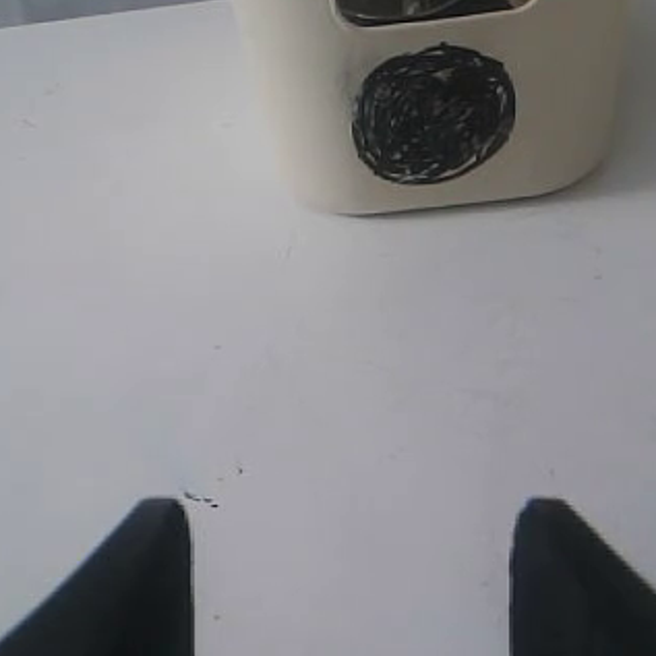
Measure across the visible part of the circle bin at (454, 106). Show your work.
Actual size ≈ 14.3 cm
Edges: (241, 31), (623, 31)
Apparent size = 623 - 241 = 382 px
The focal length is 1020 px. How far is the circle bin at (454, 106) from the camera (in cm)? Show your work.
Distance from the camera = focal length × actual size / apparent size = 1020 × 14.3 / 382 = 38.2 cm
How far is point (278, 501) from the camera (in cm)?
31.4
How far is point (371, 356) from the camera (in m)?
0.366
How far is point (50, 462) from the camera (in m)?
0.340
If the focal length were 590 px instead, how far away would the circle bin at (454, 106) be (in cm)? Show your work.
Distance from the camera = focal length × actual size / apparent size = 590 × 14.3 / 382 = 22.1 cm
